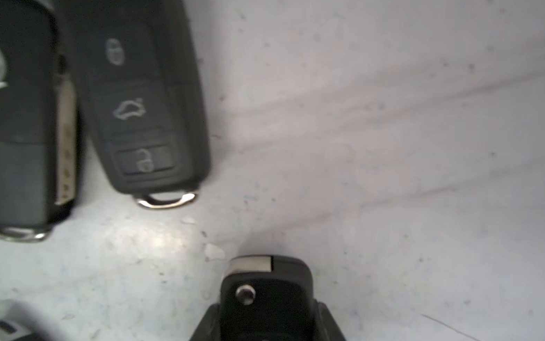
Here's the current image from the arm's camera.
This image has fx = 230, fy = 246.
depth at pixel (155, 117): 6.4cm
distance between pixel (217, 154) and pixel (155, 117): 2.4cm
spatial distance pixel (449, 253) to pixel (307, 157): 7.2cm
